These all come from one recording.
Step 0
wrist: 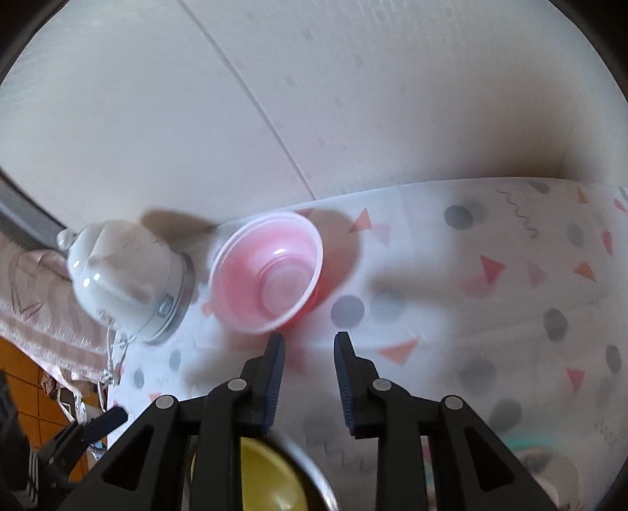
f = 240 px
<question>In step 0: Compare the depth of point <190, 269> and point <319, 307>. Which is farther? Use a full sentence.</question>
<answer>As for point <190, 269> and point <319, 307>, the farther away is point <190, 269>.</answer>
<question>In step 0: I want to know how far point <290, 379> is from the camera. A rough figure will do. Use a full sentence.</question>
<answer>Point <290, 379> appears at a camera distance of 21 cm.</answer>
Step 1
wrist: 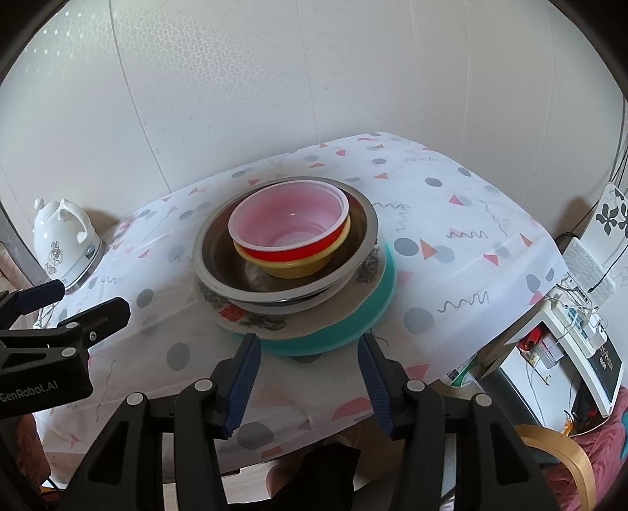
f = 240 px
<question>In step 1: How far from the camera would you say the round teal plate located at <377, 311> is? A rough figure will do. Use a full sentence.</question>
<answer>The estimated depth of the round teal plate located at <377, 311> from the camera is 21 cm.</answer>
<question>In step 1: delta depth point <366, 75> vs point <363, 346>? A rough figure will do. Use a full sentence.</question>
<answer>Depth-wise, point <366, 75> exceeds point <363, 346> by 32 cm.</answer>
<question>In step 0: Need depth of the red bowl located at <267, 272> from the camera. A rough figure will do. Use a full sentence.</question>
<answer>The distance from the camera to the red bowl located at <267, 272> is 26 cm.</answer>
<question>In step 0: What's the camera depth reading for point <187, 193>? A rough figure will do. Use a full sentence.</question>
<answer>The range from the camera to point <187, 193> is 28 cm.</answer>
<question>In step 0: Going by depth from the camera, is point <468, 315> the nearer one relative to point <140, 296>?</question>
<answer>Yep</answer>
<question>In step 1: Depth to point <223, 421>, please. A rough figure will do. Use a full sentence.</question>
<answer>Point <223, 421> has a depth from the camera of 6 cm.</answer>
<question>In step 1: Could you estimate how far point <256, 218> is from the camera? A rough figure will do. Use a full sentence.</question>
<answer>From where the picture was taken, point <256, 218> is about 24 cm away.</answer>
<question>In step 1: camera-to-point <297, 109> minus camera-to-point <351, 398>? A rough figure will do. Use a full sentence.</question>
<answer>The range offset of point <297, 109> beyond point <351, 398> is 27 cm.</answer>
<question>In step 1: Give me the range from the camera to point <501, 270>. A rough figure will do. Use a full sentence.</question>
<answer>The picture puts point <501, 270> at a depth of 23 cm.</answer>
